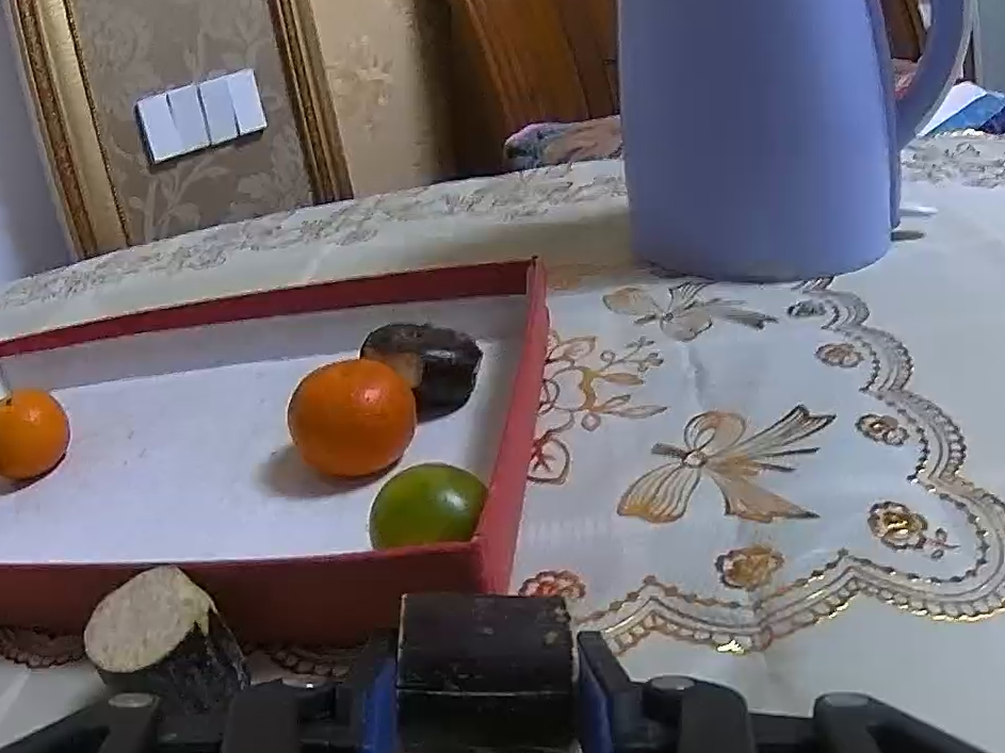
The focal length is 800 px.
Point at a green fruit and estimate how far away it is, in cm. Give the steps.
Pixel: (430, 502)
Opposite edges: (371, 510), (484, 497)
Size in pixels = √((484 − 371)² + (510 − 497)²) = 114 px
True size ≈ 3.0 cm
Distance = focal length × true size / size in pixels = 800 × 3.0 / 114 = 21.1 cm
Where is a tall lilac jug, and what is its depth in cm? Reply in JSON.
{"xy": [766, 131], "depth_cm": 33.4}
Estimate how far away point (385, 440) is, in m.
0.26
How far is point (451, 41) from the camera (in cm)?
120.0
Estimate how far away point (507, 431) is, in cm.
21.3
